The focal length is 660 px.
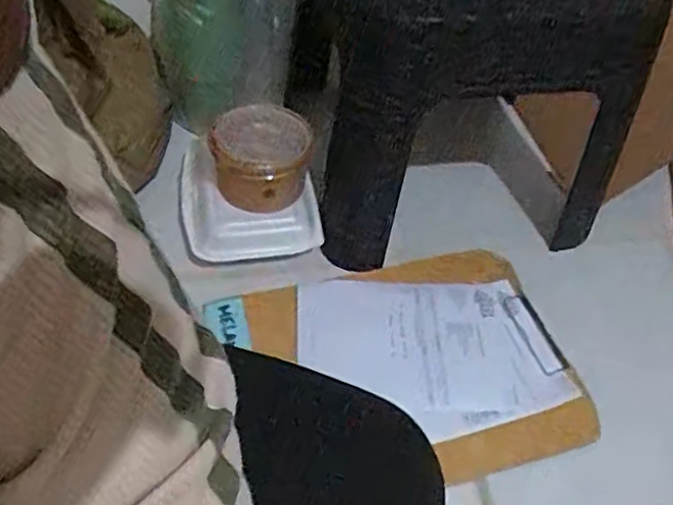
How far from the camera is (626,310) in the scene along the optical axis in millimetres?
850

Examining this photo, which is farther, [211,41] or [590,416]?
[211,41]

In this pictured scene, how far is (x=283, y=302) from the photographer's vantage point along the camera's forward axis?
0.675m

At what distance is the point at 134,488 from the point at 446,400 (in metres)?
0.443

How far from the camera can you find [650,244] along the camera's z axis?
784 mm

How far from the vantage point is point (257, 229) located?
2.188 feet

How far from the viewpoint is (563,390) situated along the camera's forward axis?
1.983 feet

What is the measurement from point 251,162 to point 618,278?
48.1cm

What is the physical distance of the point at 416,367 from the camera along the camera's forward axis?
25.74 inches

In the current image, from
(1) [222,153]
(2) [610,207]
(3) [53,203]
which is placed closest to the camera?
(3) [53,203]

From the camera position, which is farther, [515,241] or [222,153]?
[515,241]

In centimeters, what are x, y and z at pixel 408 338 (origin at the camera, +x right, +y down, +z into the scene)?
(7.1, 8.5, 65.5)

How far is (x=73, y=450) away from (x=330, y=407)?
0.618 feet

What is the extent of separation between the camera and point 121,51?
810mm

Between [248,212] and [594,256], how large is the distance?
1.384 ft

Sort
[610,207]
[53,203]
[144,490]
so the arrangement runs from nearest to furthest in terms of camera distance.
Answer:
[53,203]
[144,490]
[610,207]

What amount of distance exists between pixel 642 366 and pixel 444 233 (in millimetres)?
321

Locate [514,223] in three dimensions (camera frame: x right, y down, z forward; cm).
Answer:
(21.4, -3.5, 79.8)

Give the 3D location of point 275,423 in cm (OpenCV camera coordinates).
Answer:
(-3.5, 9.8, 37.8)

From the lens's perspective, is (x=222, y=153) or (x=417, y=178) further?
(x=417, y=178)

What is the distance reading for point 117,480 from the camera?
222 millimetres

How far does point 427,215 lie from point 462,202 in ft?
0.196

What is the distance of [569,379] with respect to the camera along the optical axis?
0.614 meters
